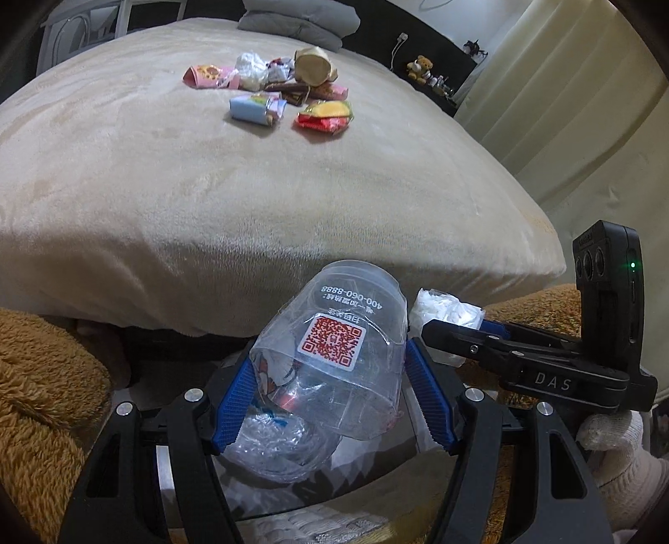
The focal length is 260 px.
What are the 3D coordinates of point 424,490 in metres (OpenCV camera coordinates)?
(0.144, 0.349, 0.286)

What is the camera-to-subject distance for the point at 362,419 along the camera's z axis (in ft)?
0.308

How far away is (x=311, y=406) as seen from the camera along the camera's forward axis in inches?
3.69

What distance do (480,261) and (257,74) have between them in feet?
1.227

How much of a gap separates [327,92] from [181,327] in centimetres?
35.8

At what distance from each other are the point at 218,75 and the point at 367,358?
0.314 metres

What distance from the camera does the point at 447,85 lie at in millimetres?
1738

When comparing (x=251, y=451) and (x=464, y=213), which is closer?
(x=464, y=213)

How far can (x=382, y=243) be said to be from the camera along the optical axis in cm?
22.8

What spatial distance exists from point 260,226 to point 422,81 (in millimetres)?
2224

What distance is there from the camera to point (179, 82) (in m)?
0.195

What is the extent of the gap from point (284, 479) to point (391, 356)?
1.208ft

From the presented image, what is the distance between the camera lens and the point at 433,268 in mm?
267

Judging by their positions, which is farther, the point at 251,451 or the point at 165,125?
the point at 251,451

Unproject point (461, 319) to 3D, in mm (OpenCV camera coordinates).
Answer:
(89, 33, 165)

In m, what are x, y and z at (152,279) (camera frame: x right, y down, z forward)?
(-0.136, 0.005, 0.160)

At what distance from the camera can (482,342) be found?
129 millimetres

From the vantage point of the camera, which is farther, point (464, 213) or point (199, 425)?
point (464, 213)

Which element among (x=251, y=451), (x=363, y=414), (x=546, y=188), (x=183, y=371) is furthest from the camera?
(x=546, y=188)

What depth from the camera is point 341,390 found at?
8.8 cm

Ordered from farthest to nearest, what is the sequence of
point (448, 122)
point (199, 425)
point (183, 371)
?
point (448, 122) → point (183, 371) → point (199, 425)

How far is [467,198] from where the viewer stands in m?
0.334

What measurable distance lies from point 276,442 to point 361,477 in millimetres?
232
